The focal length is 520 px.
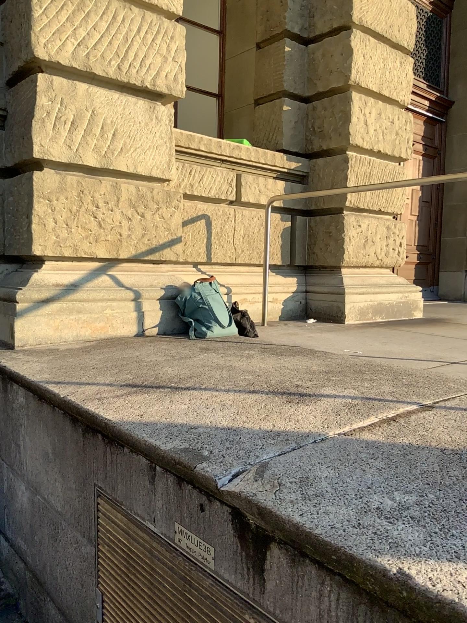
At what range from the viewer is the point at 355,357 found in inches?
95.6

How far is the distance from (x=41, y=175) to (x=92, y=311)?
77cm

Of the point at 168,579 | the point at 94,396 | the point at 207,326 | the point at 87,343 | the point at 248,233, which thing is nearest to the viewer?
the point at 168,579

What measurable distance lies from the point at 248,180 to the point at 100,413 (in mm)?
3128

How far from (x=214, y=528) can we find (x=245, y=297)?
9.87 feet

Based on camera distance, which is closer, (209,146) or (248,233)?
(209,146)

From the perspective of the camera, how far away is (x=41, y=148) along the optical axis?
2.72 meters

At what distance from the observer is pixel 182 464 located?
4.05 ft

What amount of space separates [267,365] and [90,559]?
1.02 m

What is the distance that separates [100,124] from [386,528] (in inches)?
106

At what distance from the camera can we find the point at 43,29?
266 centimetres

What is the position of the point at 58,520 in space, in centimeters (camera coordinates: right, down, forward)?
(-74, 91, 219)

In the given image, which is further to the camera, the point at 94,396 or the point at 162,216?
the point at 162,216

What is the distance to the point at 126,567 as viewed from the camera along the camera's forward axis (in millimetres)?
1729

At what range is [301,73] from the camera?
15.1ft

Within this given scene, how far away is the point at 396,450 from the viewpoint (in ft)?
4.06

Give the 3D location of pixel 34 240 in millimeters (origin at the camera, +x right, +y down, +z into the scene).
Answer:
(-1059, -340, 2758)

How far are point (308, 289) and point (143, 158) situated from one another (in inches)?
82.8

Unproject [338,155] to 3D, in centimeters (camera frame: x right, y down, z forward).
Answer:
(93, -131, 456)

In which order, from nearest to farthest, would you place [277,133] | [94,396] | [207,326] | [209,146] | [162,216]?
1. [94,396]
2. [207,326]
3. [162,216]
4. [209,146]
5. [277,133]

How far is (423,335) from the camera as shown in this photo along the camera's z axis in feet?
11.2

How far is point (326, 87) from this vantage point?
179 inches

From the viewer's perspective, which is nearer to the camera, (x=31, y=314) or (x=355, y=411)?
(x=355, y=411)
